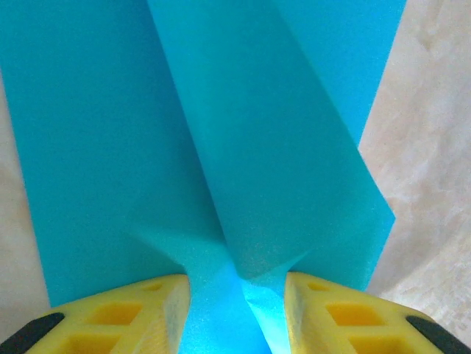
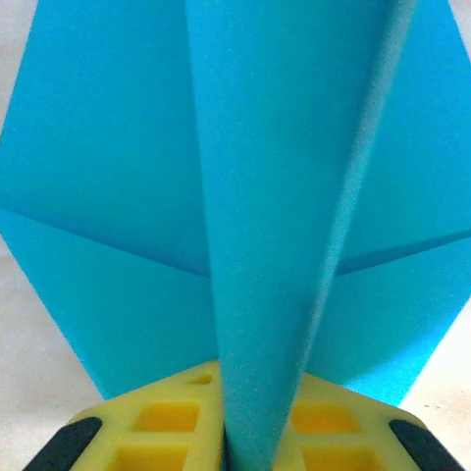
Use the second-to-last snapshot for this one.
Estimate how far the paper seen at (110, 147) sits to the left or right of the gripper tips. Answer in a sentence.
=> I'd say 28 mm to the left.
